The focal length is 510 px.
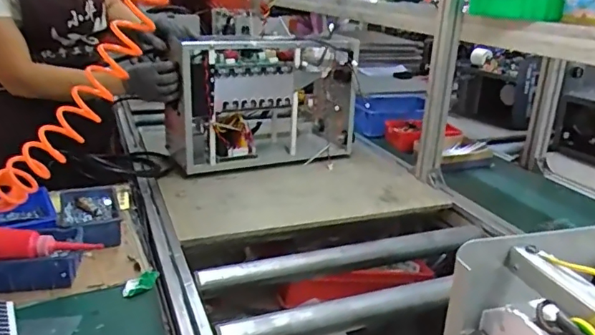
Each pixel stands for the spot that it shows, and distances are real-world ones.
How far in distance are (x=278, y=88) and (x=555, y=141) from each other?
0.916 metres

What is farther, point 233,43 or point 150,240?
point 233,43

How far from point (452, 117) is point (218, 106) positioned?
92.7 centimetres

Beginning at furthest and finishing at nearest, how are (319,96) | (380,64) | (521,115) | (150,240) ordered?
(380,64)
(521,115)
(319,96)
(150,240)

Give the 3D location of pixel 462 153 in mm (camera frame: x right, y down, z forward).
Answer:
(457, -39, 1406)

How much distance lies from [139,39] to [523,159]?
1063 mm

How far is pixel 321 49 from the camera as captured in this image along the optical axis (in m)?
1.390

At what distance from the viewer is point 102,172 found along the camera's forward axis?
44.45 inches

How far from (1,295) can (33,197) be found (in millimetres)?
204

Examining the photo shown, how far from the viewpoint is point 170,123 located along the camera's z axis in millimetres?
1335

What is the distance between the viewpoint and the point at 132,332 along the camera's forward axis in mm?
660

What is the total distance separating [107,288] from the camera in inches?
29.42

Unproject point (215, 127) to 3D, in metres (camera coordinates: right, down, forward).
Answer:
(-0.203, -0.100, 1.260)

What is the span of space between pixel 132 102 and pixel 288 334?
4.363 feet

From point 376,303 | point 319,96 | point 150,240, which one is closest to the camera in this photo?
point 376,303

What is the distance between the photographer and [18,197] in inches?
34.21

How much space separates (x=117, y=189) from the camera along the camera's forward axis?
1.065 metres

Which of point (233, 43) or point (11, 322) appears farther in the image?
point (233, 43)

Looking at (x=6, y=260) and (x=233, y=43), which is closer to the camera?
(x=6, y=260)

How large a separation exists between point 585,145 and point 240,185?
3.570 feet

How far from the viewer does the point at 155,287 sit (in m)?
0.757

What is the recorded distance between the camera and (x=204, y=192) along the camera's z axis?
44.51 inches

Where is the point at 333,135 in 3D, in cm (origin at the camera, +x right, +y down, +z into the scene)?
(10.2, -9.1, 144.9)
